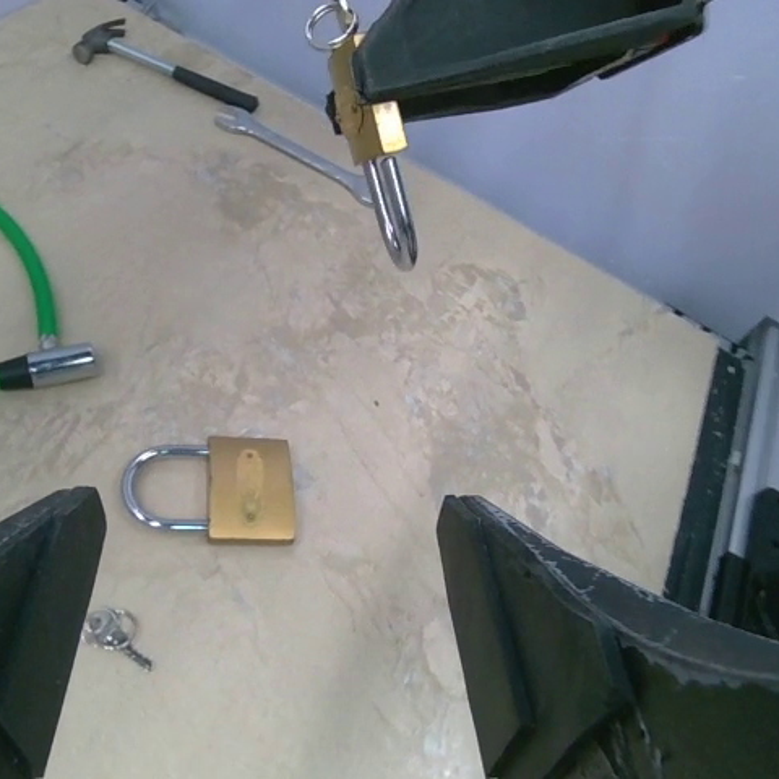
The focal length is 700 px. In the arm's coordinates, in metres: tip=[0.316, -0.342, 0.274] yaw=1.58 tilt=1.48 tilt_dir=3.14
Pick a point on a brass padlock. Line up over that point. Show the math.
Brass padlock: pixel (250, 461)
Where the gripper would land: (184, 740)
Gap right in the picture ≈ 0.022 m
Gap up in the picture ≈ 0.151 m
Picture right, in the arm's axes = (cos(yaw), sin(yaw)) = (cos(1.58), sin(1.58)) = (-0.009, 1.000)
Picture up, in the arm's axes = (-sin(yaw), cos(yaw)) = (-1.000, -0.009)
Move = gap right * picture right + gap up * picture up = 0.022 * (-0.009, 1.000) + 0.151 * (-1.000, -0.009) = (-0.151, 0.021) m
Target = tip + move = (0.316, -0.342) + (-0.151, 0.021) = (0.165, -0.321) m
Distance to move = sqrt((-0.151)^2 + 0.021^2) = 0.152 m
Lined up already (within 0.02 m)? 0.152 >= 0.02, so no
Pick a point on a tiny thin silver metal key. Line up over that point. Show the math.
Tiny thin silver metal key: pixel (111, 625)
Where the gripper would land: (184, 740)
Gap right in the picture ≈ -0.046 m
Gap up in the picture ≈ 0.052 m
Picture right, in the arm's axes = (cos(yaw), sin(yaw)) = (cos(1.58), sin(1.58)) = (-0.009, 1.000)
Picture up, in the arm's axes = (-sin(yaw), cos(yaw)) = (-1.000, -0.009)
Move = gap right * picture right + gap up * picture up = -0.046 * (-0.009, 1.000) + 0.052 * (-1.000, -0.009) = (-0.052, -0.046) m
Target = tip + move = (0.316, -0.342) + (-0.052, -0.046) = (0.264, -0.388) m
Distance to move = sqrt((-0.052)^2 + (-0.046)^2) = 0.069 m
Lined up already (within 0.02 m)? 0.069 >= 0.02, so no
